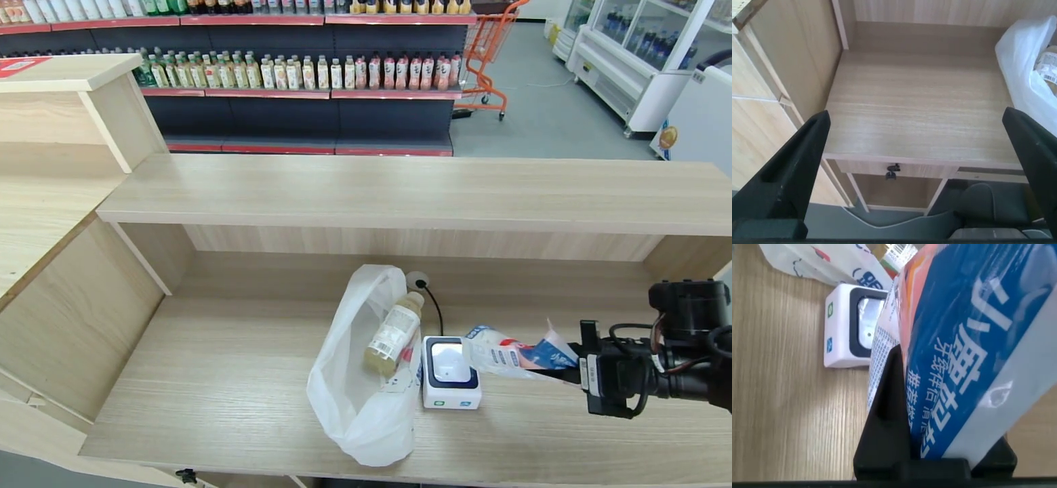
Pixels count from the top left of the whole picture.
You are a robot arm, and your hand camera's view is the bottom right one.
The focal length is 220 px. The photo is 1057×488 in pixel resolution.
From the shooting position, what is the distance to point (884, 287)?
30.3cm

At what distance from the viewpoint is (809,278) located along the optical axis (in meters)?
0.308

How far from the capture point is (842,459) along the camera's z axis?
28.8 centimetres

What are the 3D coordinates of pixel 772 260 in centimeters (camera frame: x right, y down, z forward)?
(-15.0, -13.1, 27.3)

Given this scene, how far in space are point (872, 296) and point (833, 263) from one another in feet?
0.207

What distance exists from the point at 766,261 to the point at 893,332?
10.30 inches

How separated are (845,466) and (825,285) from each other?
0.819ft

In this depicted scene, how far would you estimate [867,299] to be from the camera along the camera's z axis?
277 millimetres

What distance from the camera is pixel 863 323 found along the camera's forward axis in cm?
27.1

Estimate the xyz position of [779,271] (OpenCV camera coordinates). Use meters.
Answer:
(-0.150, -0.123, 0.287)

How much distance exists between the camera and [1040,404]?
292 mm

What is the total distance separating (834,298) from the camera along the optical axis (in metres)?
0.277

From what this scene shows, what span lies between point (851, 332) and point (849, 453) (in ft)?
0.521

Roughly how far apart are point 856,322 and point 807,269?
4.00 inches

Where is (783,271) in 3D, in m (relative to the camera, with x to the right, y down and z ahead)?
(-0.144, -0.122, 0.286)

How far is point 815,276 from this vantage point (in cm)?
29.6

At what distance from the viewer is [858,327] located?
0.880 ft
